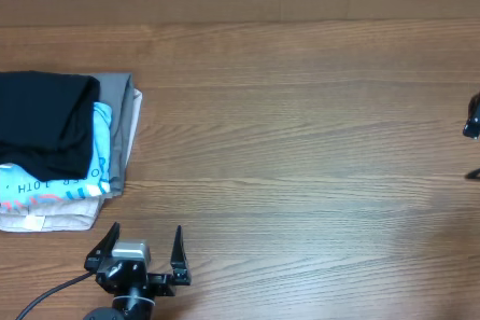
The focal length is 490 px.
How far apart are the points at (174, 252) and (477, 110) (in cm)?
45.0
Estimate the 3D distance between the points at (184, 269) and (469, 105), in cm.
46.5
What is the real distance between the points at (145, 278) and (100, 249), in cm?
8.5
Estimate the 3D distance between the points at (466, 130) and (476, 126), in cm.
1.3
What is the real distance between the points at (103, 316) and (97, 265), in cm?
11.8
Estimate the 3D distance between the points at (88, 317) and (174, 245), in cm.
16.6
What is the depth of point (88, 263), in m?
0.690
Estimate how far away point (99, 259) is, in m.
0.701
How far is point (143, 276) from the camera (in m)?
0.690
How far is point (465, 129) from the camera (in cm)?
63.5
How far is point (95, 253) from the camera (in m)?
0.700
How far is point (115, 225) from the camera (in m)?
0.753
